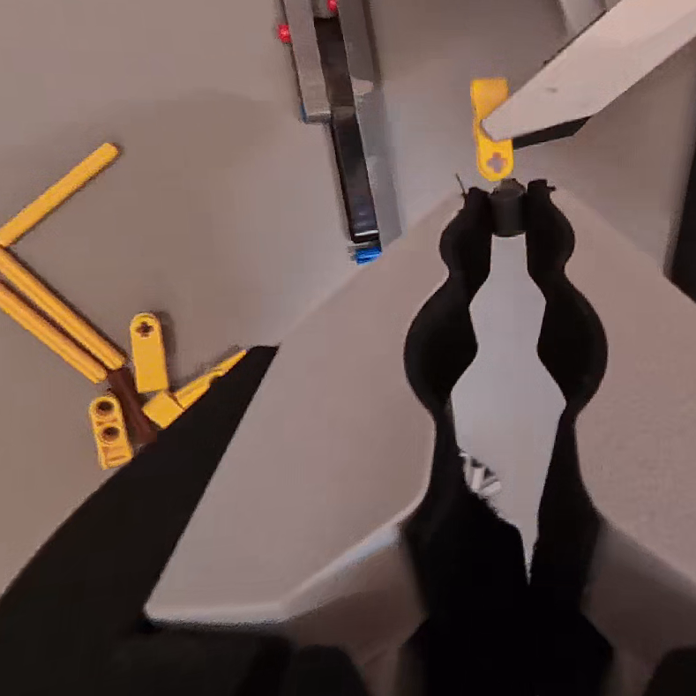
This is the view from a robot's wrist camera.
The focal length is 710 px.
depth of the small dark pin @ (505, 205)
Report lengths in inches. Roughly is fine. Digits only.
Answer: 5
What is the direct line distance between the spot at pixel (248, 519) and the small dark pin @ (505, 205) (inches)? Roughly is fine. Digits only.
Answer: 3
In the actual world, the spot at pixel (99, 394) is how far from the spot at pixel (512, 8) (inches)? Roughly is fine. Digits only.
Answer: 7
